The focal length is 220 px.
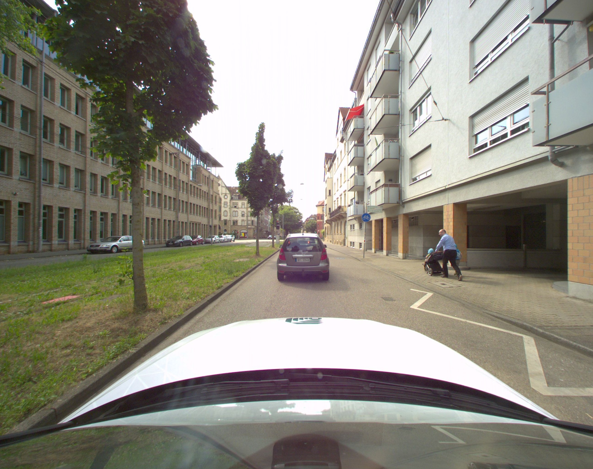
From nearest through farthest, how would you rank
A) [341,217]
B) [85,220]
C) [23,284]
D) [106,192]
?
[23,284]
[85,220]
[106,192]
[341,217]

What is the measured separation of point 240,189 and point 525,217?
56.2 ft

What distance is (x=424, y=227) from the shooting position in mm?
13881

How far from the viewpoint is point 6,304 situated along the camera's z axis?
14.6 feet

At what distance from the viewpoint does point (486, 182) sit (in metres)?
7.66

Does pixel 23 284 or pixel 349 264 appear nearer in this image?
pixel 23 284

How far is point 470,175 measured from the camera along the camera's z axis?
835cm

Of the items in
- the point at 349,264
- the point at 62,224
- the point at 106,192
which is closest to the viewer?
the point at 349,264

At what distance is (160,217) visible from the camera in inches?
1237

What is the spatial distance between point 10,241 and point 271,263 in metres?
18.6

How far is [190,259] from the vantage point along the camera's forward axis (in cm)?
1338

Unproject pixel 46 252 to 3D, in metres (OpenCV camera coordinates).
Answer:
(-19.89, 1.45, 17.35)

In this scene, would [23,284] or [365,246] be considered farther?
[365,246]

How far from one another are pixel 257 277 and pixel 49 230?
20.9m

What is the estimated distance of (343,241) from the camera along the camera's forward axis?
32260 mm

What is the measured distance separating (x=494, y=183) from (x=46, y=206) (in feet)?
93.4

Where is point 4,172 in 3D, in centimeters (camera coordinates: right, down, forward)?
(-2014, -406, 1505)

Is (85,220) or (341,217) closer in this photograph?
(85,220)

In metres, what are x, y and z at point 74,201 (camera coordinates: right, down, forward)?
(-19.74, -2.74, 19.34)

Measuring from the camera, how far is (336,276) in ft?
26.3

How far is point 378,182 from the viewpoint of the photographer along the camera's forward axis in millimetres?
18476

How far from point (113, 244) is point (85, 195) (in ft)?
21.8

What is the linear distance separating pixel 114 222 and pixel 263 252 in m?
18.1
